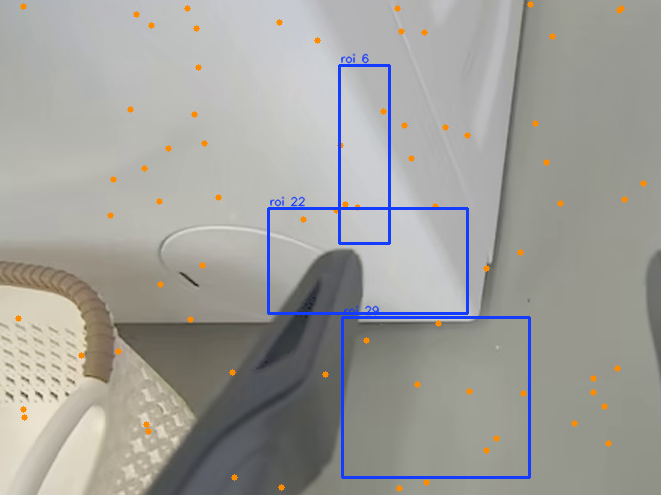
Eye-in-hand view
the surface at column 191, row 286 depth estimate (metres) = 0.433
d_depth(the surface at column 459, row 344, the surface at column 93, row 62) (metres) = 0.156
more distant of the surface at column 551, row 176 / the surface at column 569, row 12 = surface at column 569, row 12
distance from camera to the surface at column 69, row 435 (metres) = 0.319
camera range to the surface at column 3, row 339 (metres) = 0.460
